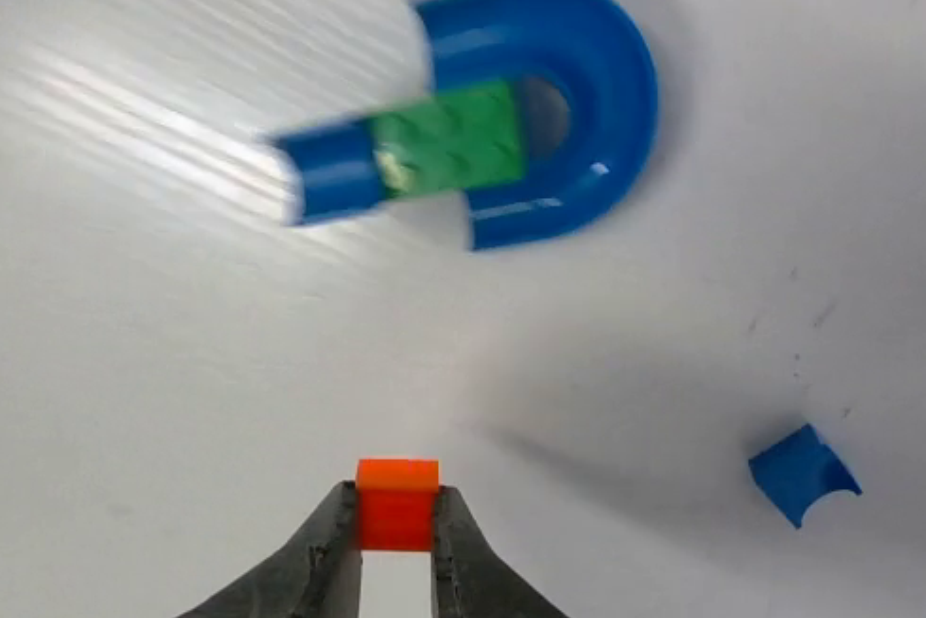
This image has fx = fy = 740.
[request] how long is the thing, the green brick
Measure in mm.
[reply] 24
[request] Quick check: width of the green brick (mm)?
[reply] 16
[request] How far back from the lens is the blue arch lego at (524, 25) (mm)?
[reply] 127
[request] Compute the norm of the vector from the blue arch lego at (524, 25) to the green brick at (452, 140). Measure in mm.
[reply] 24
